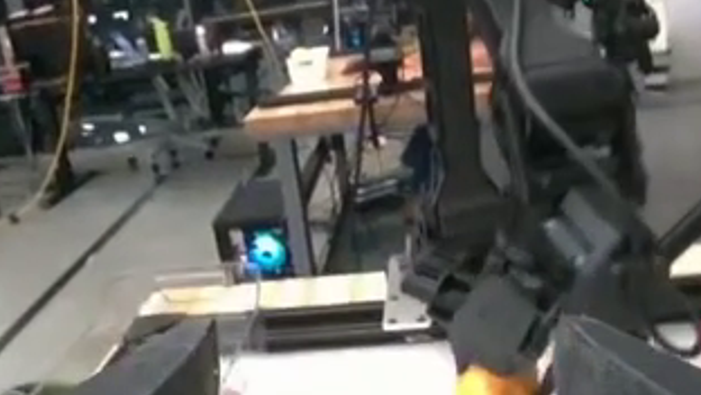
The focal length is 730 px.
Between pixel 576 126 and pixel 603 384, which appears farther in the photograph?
pixel 576 126

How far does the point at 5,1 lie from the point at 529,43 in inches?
175.00

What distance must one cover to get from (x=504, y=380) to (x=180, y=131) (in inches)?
177.33

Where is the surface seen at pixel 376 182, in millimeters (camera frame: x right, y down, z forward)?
(106, -60, 3134)

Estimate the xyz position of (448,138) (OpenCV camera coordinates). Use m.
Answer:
(0.088, -0.054, 0.672)

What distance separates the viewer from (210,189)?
433.5 centimetres

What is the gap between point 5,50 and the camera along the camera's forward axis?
4006mm

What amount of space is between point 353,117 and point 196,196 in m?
2.457

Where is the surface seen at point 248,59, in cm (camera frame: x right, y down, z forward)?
(-56.8, -75.8, 402.2)

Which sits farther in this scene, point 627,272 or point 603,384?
point 627,272

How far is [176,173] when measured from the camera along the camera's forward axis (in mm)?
4748

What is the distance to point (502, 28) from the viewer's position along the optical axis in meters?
0.487

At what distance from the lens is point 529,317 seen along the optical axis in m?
0.488

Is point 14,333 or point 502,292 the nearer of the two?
point 502,292

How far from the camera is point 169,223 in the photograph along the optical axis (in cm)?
384.0

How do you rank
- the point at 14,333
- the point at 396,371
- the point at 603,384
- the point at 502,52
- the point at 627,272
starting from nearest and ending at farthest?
1. the point at 603,384
2. the point at 627,272
3. the point at 502,52
4. the point at 396,371
5. the point at 14,333

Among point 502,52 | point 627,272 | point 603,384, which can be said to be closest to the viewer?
point 603,384

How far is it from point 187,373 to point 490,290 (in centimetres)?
44.3

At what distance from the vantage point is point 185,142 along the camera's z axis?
4.877 metres

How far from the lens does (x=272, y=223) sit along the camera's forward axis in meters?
2.324

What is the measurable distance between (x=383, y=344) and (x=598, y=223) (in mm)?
376

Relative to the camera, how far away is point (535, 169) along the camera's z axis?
0.459 metres

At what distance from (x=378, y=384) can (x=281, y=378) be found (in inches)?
3.93
